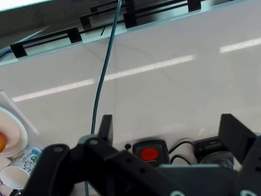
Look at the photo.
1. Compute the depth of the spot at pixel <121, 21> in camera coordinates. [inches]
21.6 inches.
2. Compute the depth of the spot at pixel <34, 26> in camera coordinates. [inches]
51.7 inches.
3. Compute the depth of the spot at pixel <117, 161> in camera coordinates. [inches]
3.6 inches.
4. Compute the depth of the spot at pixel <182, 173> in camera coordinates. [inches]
3.6 inches.
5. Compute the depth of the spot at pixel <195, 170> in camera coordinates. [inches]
3.7 inches.
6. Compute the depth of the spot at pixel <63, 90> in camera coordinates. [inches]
22.5 inches.
